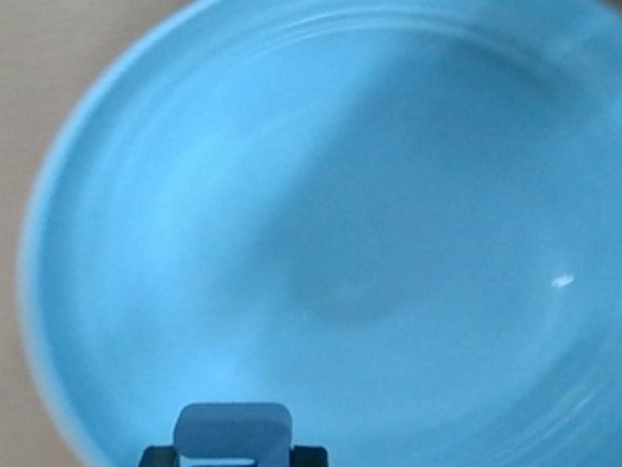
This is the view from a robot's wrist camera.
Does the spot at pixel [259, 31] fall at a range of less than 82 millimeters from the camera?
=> No.
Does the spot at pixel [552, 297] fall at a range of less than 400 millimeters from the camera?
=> Yes.
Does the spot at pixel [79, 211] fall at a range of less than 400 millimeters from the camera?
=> Yes.
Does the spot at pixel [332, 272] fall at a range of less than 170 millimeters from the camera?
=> No.
